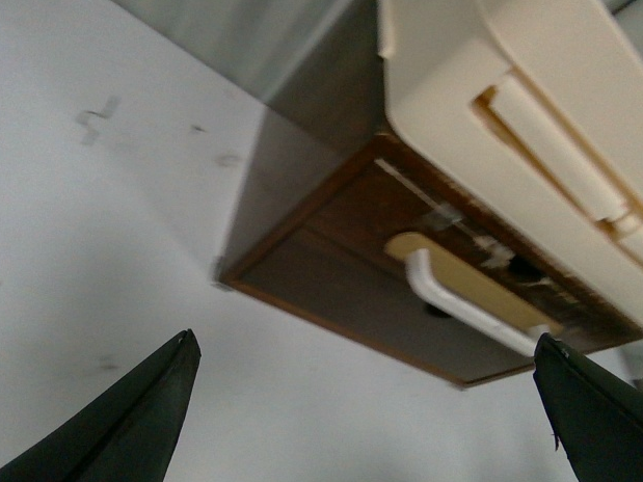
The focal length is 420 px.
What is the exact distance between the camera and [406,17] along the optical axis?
269mm

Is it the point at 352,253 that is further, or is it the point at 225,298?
the point at 225,298

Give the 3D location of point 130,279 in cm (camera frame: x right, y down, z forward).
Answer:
(-15.0, 3.1, 32.4)

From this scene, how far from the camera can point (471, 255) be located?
29.7cm

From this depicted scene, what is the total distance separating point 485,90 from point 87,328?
295 millimetres

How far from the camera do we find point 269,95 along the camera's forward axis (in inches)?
20.63

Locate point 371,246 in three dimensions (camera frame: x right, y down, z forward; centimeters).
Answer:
(3.6, 0.4, 29.7)

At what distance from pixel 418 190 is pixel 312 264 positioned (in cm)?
10.8

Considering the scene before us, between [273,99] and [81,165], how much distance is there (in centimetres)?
24.9

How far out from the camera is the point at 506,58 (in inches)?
7.57

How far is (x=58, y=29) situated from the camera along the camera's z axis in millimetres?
401

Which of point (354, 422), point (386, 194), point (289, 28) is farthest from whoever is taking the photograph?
point (289, 28)

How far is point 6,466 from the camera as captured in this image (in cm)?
6.1

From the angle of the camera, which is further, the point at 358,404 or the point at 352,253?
the point at 358,404

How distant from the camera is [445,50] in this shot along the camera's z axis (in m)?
0.208

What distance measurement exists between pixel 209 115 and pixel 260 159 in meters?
0.095

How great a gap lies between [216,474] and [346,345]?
17.8cm

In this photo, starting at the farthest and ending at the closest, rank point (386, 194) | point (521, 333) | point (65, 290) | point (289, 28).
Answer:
point (289, 28) → point (521, 333) → point (65, 290) → point (386, 194)

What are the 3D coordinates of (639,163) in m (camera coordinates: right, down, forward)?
(0.176, -0.043, 0.228)

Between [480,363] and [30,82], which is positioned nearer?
[30,82]

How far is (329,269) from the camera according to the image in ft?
1.069

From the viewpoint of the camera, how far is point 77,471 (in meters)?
0.060

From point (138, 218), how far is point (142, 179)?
44mm
